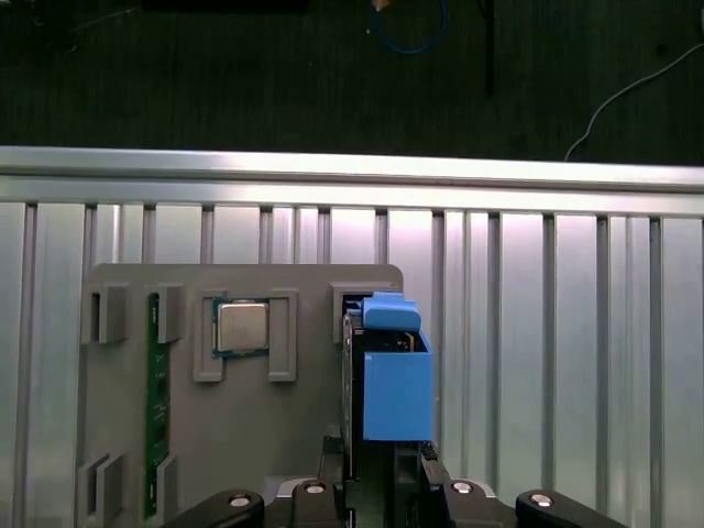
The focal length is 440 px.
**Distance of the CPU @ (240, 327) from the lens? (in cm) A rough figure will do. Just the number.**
28

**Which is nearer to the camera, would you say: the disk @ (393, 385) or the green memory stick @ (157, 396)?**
disk

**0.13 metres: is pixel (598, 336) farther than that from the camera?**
Yep.

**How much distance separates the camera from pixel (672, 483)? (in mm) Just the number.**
306

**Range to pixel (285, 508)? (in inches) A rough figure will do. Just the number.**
4

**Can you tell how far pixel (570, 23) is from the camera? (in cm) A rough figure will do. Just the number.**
117

